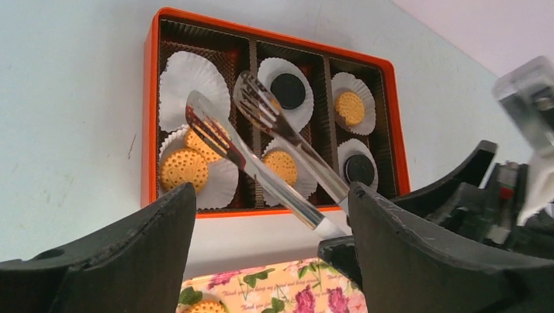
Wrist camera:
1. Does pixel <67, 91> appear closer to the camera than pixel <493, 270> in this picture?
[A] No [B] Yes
A
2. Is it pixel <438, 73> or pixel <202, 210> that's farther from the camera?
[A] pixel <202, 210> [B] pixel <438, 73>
B
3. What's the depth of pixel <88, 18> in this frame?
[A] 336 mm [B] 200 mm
A
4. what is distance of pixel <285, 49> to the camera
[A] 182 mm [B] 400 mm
B
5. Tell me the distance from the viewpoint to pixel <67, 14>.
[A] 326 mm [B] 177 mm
A
